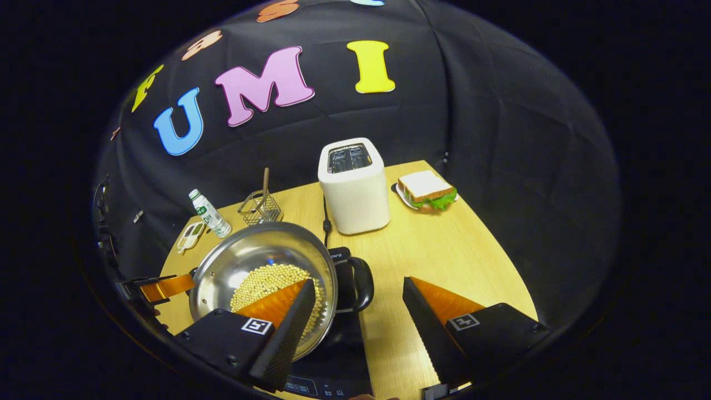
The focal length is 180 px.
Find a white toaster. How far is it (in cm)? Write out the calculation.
Location: (353, 186)
Opposite edges: (323, 192), (386, 180)
Span in the image = √((386 - 323)² + (192 - 180)²) = 64 px
True span ≈ 11.2 cm
Distance from the camera = focal length × true span / span in the image = 180 × 11.2 / 64 = 31.5 cm
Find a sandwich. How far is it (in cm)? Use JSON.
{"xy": [426, 189], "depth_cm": 37.4}
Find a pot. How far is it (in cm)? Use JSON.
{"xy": [261, 253], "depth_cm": 26.6}
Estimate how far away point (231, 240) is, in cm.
25.3
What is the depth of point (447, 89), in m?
0.561
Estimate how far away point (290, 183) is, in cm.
76.2
